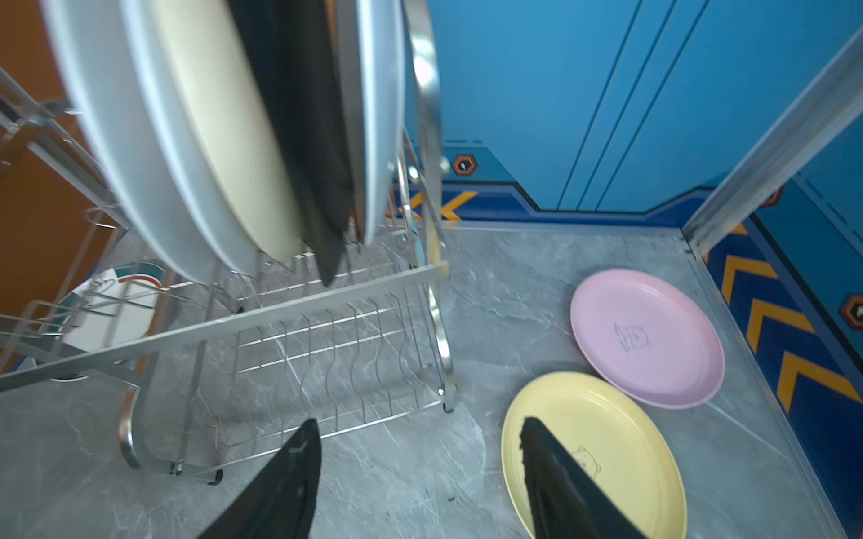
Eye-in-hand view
in-plane offset from the tool axis to the white plate at pixel 85,23 - 10.2 centimetres left, 10.7 centimetres up
the cream plate at pixel 594,420 lateral position vs fingertips - 22.9 centimetres right
the cream plate at pixel 594,420 forward separation from fingertips along the approach axis - 20.0 centimetres
